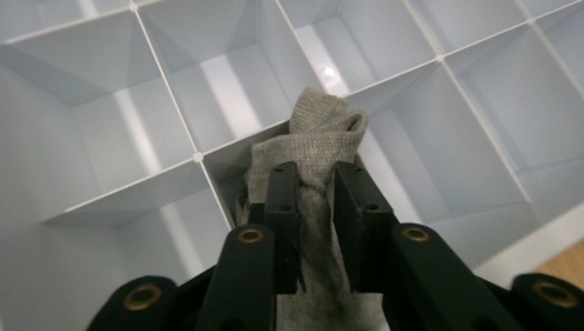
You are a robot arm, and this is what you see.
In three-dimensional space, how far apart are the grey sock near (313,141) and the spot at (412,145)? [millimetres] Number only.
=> 115
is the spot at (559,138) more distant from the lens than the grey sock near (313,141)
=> yes
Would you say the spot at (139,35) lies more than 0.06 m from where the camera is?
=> yes
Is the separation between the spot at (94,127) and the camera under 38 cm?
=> yes
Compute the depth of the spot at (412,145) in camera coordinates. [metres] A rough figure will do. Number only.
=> 0.18
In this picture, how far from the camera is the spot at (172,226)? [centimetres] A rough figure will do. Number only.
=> 16
